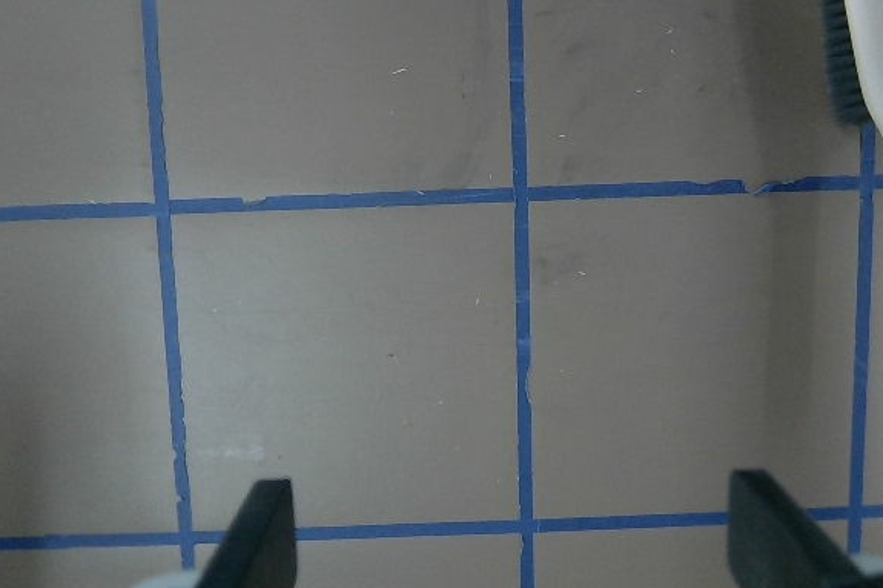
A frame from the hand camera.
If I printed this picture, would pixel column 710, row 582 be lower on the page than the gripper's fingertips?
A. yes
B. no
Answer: A
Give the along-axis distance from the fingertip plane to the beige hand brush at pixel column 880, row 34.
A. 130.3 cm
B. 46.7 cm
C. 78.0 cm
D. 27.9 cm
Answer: D
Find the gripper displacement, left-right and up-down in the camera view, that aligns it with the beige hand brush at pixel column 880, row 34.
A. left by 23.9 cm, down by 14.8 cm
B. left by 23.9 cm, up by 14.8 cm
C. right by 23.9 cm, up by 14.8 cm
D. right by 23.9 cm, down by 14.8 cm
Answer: C
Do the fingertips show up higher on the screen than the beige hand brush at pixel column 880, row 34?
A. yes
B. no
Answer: B
